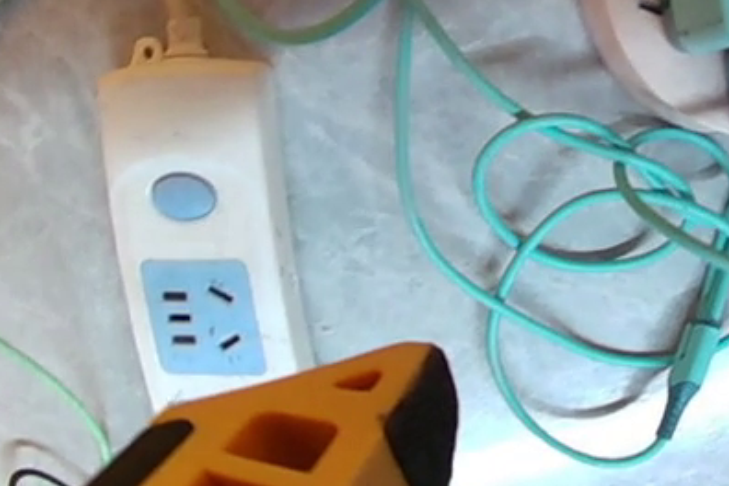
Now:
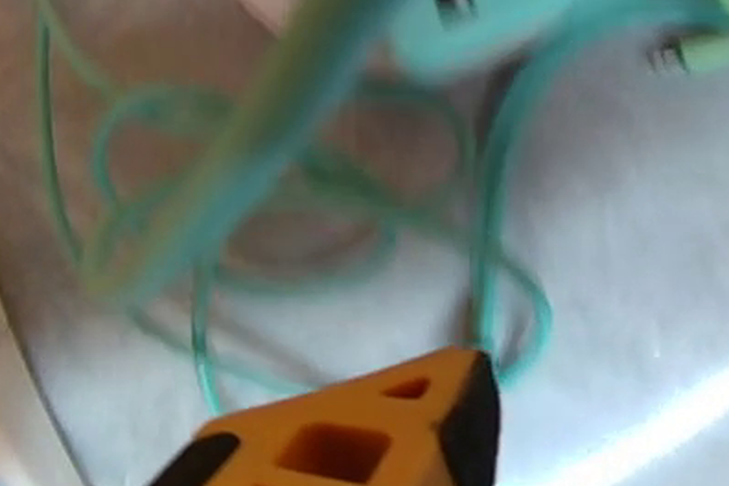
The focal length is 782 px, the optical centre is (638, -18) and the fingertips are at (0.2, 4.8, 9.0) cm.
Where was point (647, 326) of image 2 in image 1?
out of view
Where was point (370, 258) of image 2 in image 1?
[640, 254]
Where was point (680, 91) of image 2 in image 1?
out of view
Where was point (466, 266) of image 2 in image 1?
[703, 269]
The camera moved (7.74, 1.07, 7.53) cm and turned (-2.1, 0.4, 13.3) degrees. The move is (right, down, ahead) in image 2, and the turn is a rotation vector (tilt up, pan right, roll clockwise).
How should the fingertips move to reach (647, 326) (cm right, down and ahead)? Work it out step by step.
In image 1: out of view, so can't triangulate
Estimated depth ~ 17.2 cm
Right of the camera ~ 0.2 cm
Down from the camera ~ 8.2 cm
Offset = (right, down, depth) - fingertips = (0.2, 8.2, 17.2) - (0.2, 4.8, 9.0) = (0.0, 3.4, 8.2) cm
Between the fingers? no
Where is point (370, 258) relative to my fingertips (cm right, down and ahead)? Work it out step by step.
In image 1: (640, 254)
Lens distortion: too large to triangulate
Estimated depth ~ 16.0 cm
Right of the camera ~ -6.0 cm
Down from the camera ~ 6.2 cm
Offset = (right, down, depth) - fingertips = (-6.0, 6.2, 16.0) - (0.2, 4.8, 9.0) = (-6.2, 1.4, 7.0) cm
Between the fingers? no
